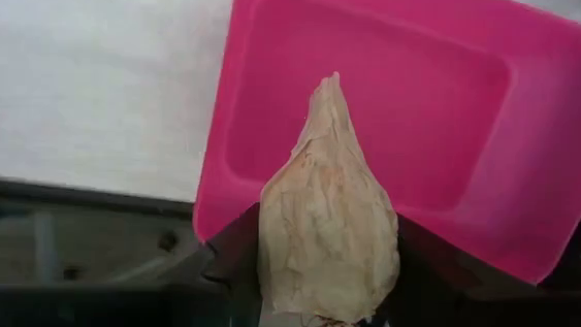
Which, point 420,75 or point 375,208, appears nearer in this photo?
point 375,208

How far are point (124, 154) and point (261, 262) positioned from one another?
0.137 meters

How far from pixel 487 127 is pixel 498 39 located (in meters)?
0.053

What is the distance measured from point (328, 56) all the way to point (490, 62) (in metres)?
0.100

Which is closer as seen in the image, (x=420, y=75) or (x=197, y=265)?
(x=197, y=265)

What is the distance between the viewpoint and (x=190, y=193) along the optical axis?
19.9cm

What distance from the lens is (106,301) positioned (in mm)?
35

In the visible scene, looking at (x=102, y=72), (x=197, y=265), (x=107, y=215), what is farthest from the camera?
(x=107, y=215)

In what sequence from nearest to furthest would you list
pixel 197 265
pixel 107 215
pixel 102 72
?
1. pixel 197 265
2. pixel 102 72
3. pixel 107 215

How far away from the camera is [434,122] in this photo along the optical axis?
0.205 m

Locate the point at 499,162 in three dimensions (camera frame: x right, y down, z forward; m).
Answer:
(0.136, -0.001, 0.216)

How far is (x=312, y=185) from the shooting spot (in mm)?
75

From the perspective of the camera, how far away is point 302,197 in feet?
0.244

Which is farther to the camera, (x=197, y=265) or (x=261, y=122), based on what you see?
(x=261, y=122)

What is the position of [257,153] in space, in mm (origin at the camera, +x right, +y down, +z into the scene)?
(-19, -6, 195)

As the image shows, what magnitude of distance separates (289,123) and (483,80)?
0.121 m

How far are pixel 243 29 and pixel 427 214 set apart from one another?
16.6 cm

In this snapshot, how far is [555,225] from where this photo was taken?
0.586 feet

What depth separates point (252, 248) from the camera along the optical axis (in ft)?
0.247

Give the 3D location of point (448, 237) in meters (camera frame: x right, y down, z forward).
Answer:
(0.105, 0.049, 0.223)

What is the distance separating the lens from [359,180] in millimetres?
78

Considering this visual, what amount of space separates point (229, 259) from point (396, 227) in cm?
4.2

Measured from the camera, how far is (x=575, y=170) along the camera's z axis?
0.175 metres
